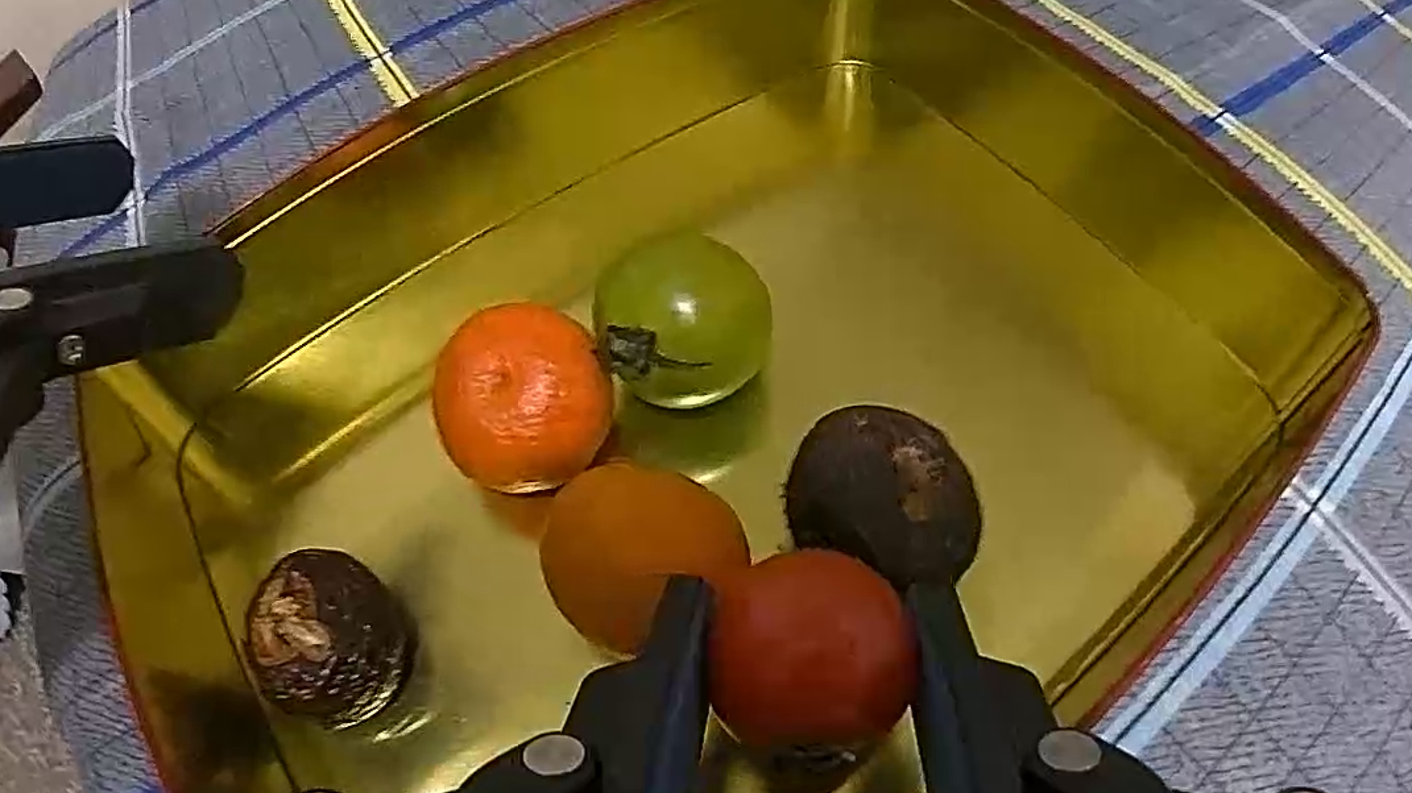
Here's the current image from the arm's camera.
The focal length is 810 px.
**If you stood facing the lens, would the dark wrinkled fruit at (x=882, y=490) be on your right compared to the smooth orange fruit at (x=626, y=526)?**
no

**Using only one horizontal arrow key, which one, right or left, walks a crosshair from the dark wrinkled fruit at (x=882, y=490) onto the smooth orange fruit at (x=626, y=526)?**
left

